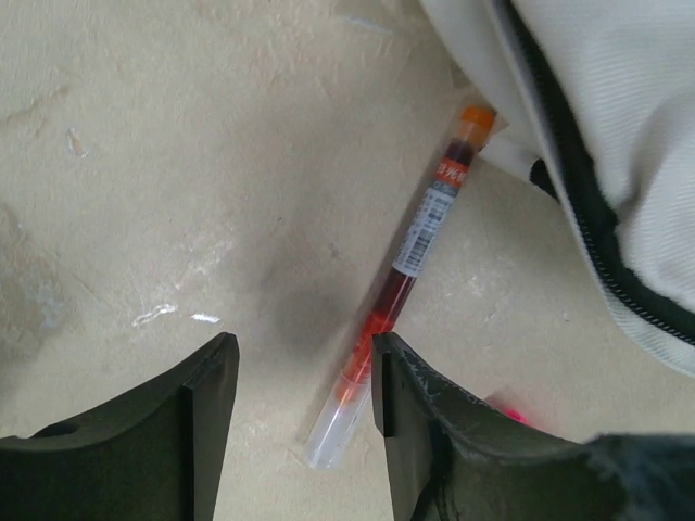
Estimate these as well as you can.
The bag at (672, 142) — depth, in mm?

101 mm.

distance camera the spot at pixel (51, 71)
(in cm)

14.6 cm.

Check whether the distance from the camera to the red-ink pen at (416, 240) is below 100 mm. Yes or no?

No.

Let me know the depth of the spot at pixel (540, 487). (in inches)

1.7 in.

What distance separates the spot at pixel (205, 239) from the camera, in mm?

162 mm.

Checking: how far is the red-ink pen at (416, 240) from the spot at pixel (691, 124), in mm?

82 mm.

